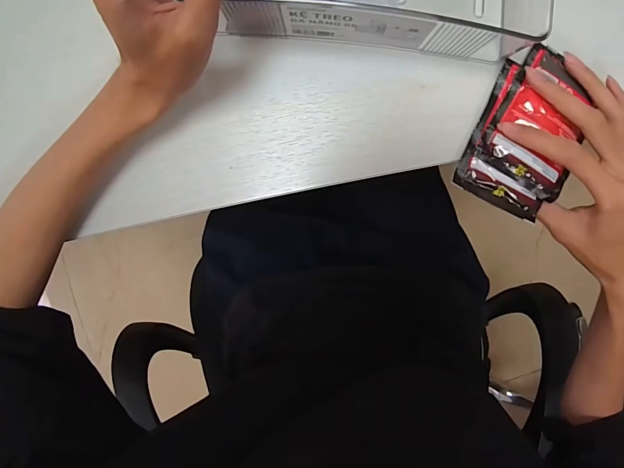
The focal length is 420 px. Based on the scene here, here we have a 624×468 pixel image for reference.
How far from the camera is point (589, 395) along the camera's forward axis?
1.031 ft

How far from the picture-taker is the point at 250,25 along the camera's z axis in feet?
0.787

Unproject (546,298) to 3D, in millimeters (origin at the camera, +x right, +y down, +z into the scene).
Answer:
(297, 90, 477)

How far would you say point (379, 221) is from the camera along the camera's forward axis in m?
0.455

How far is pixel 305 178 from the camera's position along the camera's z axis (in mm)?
265

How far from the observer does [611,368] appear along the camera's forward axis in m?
0.292

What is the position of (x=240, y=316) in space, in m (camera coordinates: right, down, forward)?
(-0.090, 0.101, 0.507)

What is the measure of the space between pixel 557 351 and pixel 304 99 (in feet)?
1.432

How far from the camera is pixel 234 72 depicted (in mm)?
253

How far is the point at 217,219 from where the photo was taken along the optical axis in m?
0.532

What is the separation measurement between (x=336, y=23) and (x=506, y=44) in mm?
126

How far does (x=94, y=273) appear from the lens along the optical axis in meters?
1.028

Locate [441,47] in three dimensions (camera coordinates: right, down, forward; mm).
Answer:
(80, -121, 244)

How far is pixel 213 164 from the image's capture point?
0.263 meters
